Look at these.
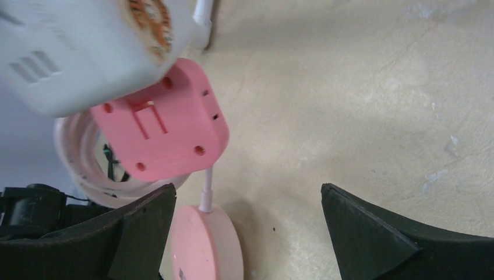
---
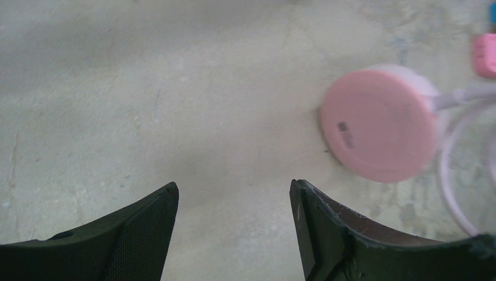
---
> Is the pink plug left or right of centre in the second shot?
right
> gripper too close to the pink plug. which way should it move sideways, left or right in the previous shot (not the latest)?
right
